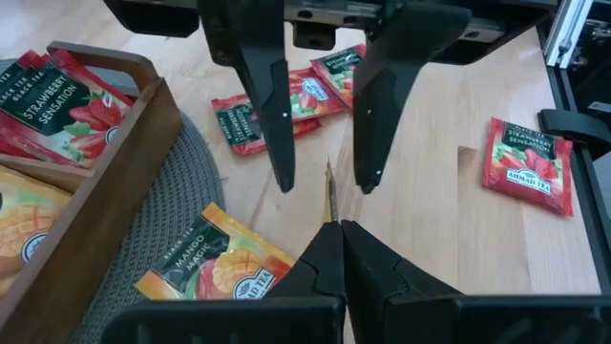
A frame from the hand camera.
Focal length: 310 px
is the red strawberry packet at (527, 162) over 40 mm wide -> Yes
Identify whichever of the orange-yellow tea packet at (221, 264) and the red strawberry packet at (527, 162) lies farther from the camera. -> red strawberry packet
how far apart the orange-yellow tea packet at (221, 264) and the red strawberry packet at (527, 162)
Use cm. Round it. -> 24
